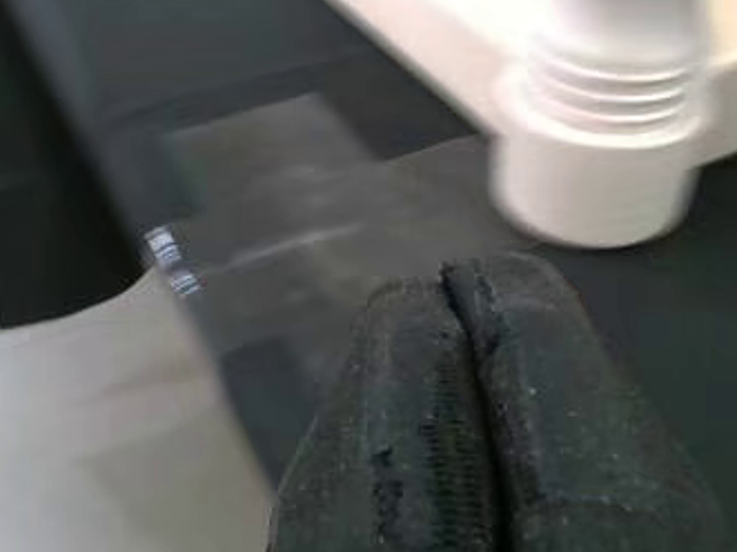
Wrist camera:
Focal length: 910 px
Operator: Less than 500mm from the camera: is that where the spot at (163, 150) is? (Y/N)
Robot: Y
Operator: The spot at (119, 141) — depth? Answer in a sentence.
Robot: The camera is 290mm from the spot at (119, 141).
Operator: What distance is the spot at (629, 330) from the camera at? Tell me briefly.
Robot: Estimated at 217mm.
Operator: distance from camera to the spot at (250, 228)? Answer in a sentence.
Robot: I'd say 252mm.
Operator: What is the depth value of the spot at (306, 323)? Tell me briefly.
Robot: About 223mm.
